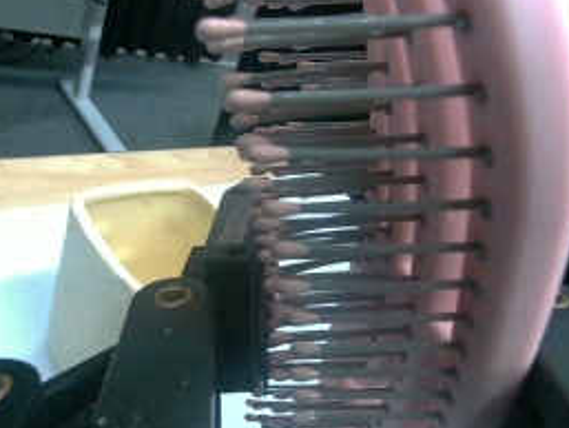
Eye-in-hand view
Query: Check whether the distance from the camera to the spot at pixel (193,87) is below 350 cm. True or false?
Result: True
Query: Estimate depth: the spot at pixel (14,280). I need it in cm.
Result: 32.4 cm.
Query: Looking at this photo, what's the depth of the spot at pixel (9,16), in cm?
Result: 147.9 cm from the camera.
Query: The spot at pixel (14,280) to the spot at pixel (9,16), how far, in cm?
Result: 148.9 cm
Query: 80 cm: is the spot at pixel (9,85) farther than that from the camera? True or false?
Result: True
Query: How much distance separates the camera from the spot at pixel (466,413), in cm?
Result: I'd say 7.0 cm.
